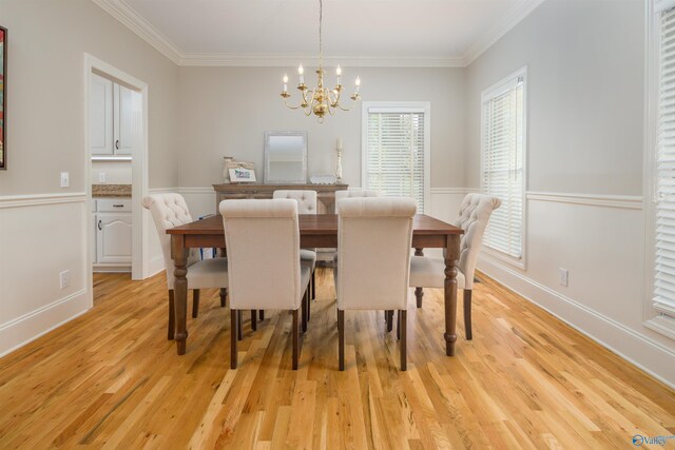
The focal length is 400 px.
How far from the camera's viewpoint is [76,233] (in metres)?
3.07

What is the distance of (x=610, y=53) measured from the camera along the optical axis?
2498 mm

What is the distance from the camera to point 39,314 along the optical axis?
2674 millimetres

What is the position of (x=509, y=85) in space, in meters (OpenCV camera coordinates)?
(1.67, -1.35, 3.89)

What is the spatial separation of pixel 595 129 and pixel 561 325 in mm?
1383

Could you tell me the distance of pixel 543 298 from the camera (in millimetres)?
3271

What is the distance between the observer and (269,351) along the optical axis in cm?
243

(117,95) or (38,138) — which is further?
(117,95)

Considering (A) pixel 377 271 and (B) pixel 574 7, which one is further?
(B) pixel 574 7

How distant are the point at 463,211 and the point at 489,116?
2.02 m

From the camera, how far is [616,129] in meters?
2.45

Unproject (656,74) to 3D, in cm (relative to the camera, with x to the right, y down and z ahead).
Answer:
(170, -80, 213)

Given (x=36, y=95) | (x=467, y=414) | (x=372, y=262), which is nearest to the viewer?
(x=467, y=414)

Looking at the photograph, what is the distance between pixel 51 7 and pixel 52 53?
305 mm

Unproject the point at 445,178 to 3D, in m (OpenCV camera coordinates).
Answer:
(1.42, -0.61, 5.26)

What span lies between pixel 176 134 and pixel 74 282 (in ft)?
8.50

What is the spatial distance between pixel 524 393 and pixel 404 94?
13.4 feet

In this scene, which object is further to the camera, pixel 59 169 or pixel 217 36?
pixel 217 36

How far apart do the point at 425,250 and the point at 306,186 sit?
193 cm

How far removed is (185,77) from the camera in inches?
201

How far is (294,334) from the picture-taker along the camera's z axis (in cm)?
212

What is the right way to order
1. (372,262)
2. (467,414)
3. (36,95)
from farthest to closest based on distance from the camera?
(36,95)
(372,262)
(467,414)

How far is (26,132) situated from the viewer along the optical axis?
2582 millimetres
